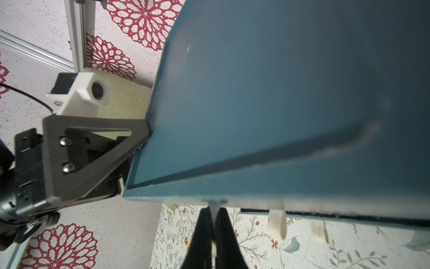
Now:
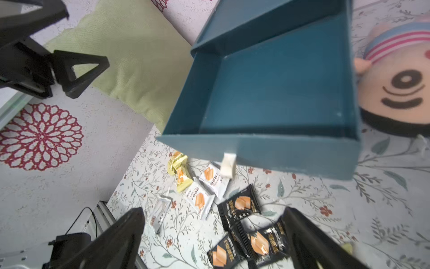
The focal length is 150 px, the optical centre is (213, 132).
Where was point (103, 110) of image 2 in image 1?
[110, 202]
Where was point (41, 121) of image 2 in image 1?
[50, 248]
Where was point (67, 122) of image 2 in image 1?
[76, 236]
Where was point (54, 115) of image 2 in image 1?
[62, 235]
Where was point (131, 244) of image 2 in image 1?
on the gripper
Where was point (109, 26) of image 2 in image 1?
hidden
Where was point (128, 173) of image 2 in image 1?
[153, 265]
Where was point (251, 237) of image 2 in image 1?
out of view
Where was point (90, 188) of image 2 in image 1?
out of view
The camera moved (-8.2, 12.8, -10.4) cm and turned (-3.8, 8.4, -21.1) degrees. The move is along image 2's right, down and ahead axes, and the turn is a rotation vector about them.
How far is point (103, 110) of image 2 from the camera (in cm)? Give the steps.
Same point in image 1: (110, 202)
Lens distortion: small
Without the rotation = (110, 202) rotated by (3.8, -8.4, 21.1) degrees = (57, 149)
Shift in x = 57 − 103 = -46 px
Pixels from centre = 57 − 213 = -156 px
Depth = (focal length × move right − pixels from centre × move ahead) ÷ shift = (150 × (-8.2) − (-156) × (-10.4)) ÷ (-46) = (-1230 − 1622.4) ÷ (-46) = -2852.4 ÷ (-46) = 62.0 cm
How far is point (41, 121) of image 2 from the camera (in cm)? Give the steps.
Same point in image 1: (50, 248)
Lens distortion: small, but non-square pixels can throw off triangulation
Depth ≈ 50.4 cm
